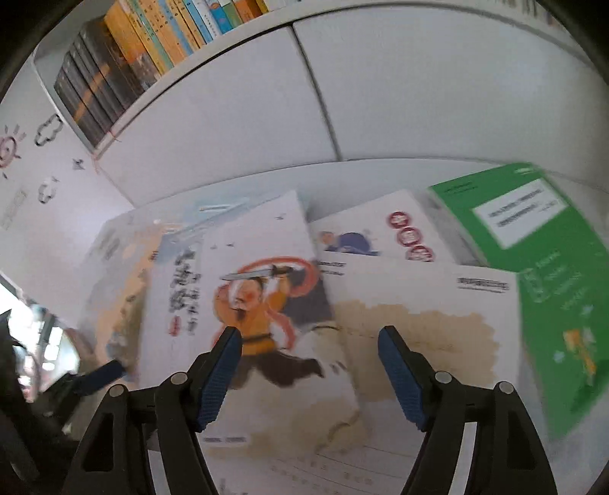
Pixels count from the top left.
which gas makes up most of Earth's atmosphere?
Nitrogen, about 78%
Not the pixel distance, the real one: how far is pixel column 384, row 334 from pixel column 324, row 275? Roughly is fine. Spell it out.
sixty-six millimetres
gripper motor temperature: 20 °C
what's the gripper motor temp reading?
The gripper motor temperature reads 20 °C.
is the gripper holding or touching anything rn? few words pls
Nothing clearly held
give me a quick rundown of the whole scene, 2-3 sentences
Several illustrated books or booklets lie overlapping on a pale surface, one showing a figure in orange clothes raising a sword. A row of colorful book spines stands on a white shelf at the top left, and there are small doodles of a sun and clouds on a white surface at the left. Dark gripper fingers with blue pads reach in from the bottom.
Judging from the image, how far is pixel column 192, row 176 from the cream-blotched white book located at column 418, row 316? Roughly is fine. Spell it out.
three hundred seventy-five millimetres
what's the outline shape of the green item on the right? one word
Rectangular
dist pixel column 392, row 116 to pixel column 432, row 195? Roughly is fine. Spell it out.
ninety-eight millimetres
